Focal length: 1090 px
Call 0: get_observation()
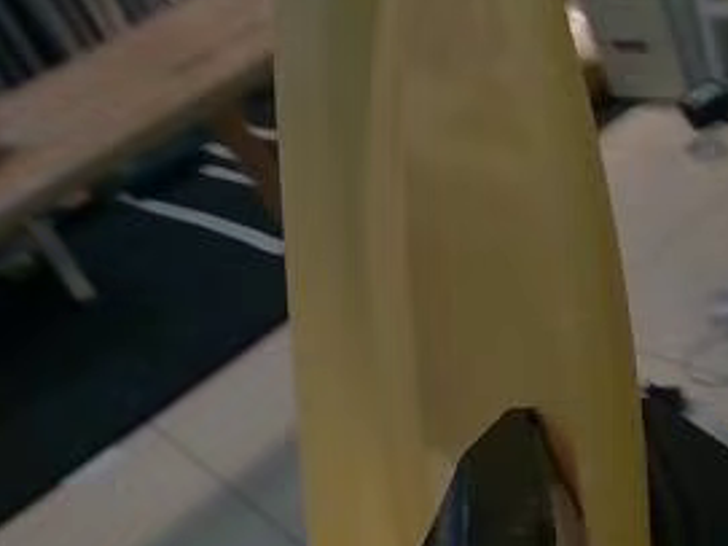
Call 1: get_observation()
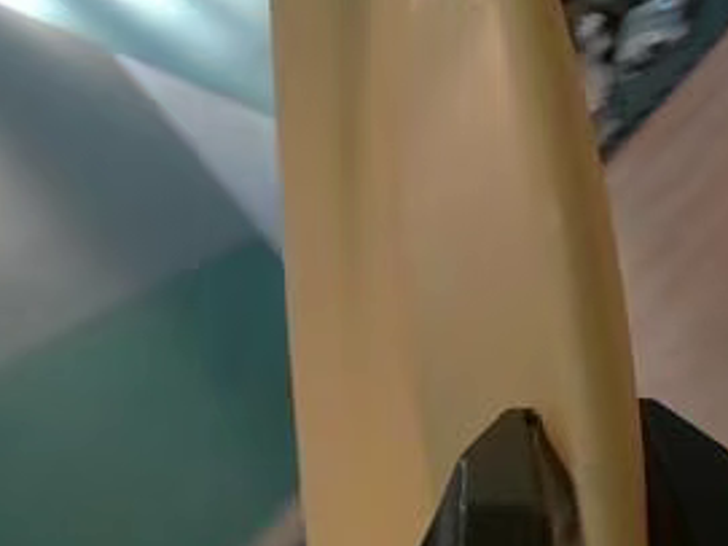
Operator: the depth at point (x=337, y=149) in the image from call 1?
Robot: The camera is 19.9cm from point (x=337, y=149) in the image from call 1.
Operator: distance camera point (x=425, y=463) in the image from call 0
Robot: It's about 17.3cm away.
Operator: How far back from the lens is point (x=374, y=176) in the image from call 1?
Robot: It's 17.7cm away.
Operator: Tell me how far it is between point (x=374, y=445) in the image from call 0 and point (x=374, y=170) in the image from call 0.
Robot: They're about 4.8cm apart.
